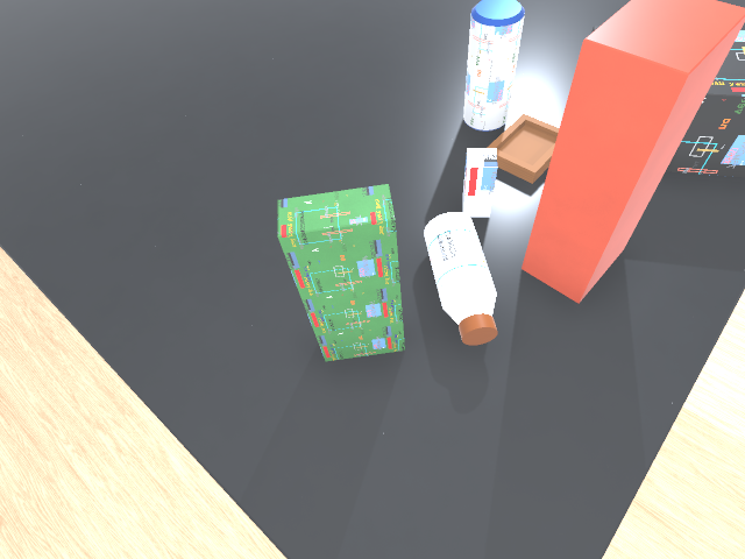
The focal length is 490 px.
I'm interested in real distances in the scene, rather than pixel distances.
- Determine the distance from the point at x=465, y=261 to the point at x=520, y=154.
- 19.9 cm
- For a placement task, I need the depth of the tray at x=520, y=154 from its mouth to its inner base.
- 0.8 cm
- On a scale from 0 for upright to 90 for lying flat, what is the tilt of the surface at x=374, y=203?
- 90 deg
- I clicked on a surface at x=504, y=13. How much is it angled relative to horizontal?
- 2 deg
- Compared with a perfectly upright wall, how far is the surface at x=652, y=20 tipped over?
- 90 deg
